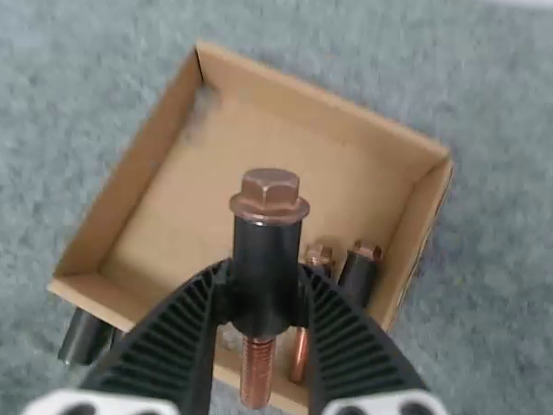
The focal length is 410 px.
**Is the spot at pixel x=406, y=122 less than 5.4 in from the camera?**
No

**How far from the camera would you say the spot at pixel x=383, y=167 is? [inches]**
Roughly 10 in

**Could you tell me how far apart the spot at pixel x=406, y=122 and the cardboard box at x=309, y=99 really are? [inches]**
Roughly 3 in

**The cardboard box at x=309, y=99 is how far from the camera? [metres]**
Roughly 0.24 m

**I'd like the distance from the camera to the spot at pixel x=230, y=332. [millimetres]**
Roughly 236 mm

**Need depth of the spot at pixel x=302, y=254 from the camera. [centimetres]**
Roughly 25 cm

